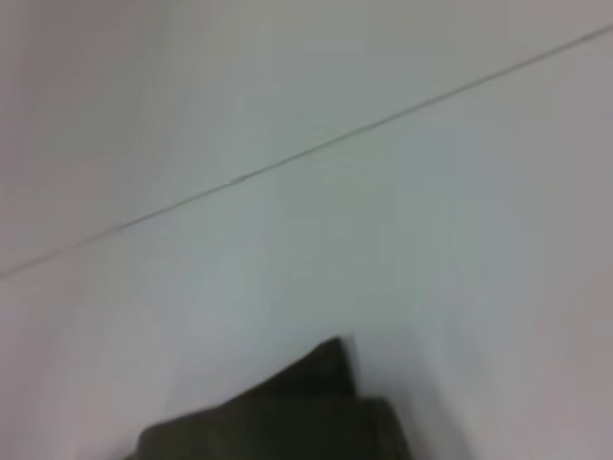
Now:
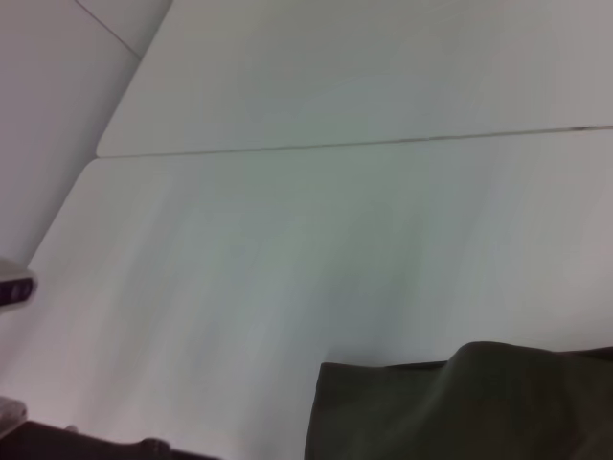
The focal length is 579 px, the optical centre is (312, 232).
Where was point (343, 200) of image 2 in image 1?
[74, 305]
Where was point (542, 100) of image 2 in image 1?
[213, 164]
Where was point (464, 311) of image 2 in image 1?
[183, 375]
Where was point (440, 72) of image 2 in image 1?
[136, 160]
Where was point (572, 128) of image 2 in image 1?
[237, 182]
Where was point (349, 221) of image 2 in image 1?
[82, 324]
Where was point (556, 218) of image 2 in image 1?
[238, 263]
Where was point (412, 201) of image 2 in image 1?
[131, 286]
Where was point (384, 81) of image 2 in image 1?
[94, 181]
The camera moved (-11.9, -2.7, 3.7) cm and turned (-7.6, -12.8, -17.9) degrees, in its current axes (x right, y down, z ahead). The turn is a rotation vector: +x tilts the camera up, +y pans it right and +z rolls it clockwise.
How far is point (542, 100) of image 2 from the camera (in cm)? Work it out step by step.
Match in image 1: (213, 164)
Lens distortion: small
With the camera's turn undone = (213, 164) rotated by (7.6, 12.8, 17.9) degrees = (379, 79)
Shift in x = 379 - 542 = -163 px
Pixels from centre = 379 - 312 = 67 px
Depth = (focal length · move right - pixels from centre · move ahead) / shift = (579 · (-11.9) - 67 · 3.7) / (-163) = (-6890.1 - 247.9) / (-163) = -7138 / (-163) = 43.8 cm
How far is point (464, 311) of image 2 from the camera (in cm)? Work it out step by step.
Match in image 1: (183, 375)
Lens distortion: small
With the camera's turn undone = (183, 375) rotated by (7.6, 12.8, 17.9) degrees = (290, 269)
Shift in x = 290 - 464 = -174 px
Pixels from centre = 290 - 312 = -22 px
Depth = (focal length · move right - pixels from centre · move ahead) / shift = (579 · (-11.9) - (-22) · 3.7) / (-174) = (-6890.1 - (-81.4)) / (-174) = -6808.7 / (-174) = 39.1 cm
